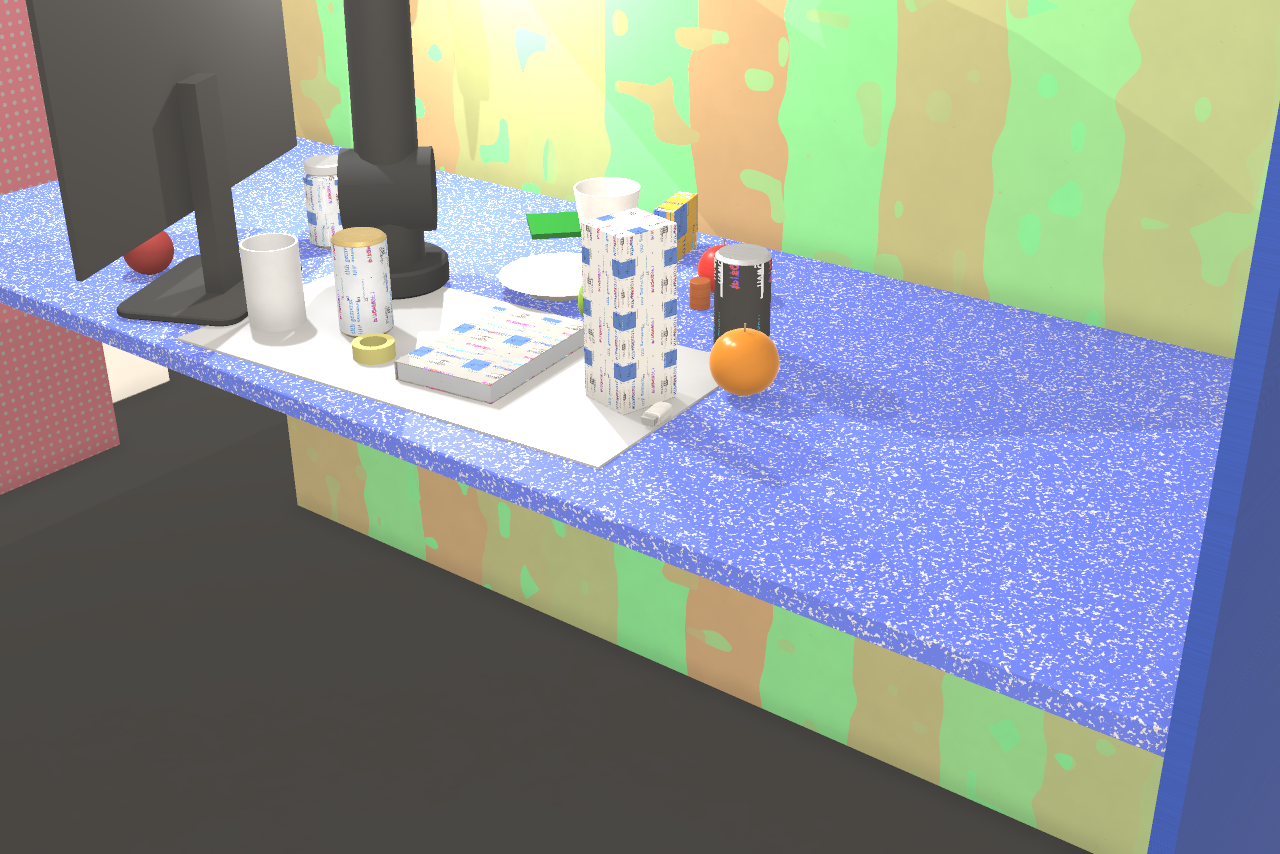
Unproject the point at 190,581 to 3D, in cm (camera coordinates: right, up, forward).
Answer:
(-83.4, -28.7, 283.6)

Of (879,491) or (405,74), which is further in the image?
(405,74)

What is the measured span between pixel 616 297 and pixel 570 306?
0.356 metres

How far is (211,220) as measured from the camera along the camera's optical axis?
1.917 meters

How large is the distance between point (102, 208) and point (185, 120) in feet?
0.655

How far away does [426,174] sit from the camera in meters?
1.920

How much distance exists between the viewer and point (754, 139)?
6.841 ft

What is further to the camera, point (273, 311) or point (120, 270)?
point (120, 270)

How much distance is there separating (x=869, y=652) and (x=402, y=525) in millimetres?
1015

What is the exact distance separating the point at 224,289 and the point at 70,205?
1.047 feet

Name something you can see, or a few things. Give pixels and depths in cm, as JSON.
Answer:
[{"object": "ball", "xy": [151, 255], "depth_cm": 202.4}]

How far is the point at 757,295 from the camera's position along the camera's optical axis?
1.754 metres

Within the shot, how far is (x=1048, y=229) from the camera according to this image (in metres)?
1.864

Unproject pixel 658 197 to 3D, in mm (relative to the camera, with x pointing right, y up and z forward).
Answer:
(27, 334, 2226)

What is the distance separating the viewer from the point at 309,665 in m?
2.590

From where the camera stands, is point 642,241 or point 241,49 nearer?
point 642,241

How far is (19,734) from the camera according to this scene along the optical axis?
7.959 feet

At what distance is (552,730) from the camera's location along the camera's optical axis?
2423 mm
